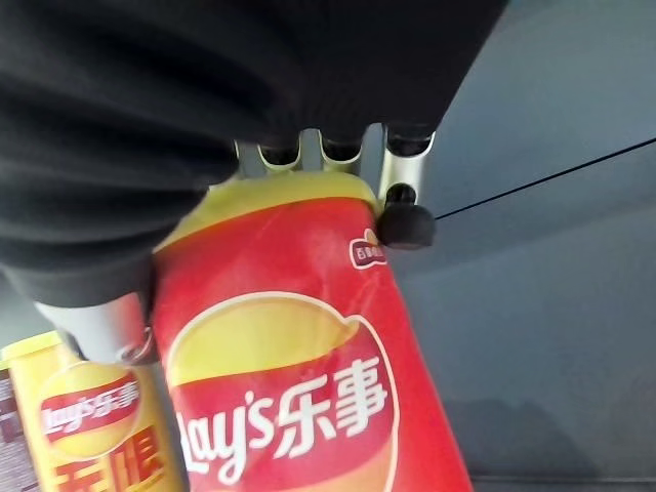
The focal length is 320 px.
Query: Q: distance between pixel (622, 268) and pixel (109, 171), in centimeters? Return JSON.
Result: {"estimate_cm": 31.2}
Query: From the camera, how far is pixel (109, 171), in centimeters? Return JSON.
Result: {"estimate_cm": 5.0}
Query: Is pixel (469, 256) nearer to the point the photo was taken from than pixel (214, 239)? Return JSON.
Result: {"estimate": false}
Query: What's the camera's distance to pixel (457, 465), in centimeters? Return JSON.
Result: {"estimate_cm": 9.8}
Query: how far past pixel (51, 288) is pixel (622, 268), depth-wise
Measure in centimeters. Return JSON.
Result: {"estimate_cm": 16.0}
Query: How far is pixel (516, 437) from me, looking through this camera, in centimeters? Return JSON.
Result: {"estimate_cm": 27.3}
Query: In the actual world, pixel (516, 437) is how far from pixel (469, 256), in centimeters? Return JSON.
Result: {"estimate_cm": 15.6}
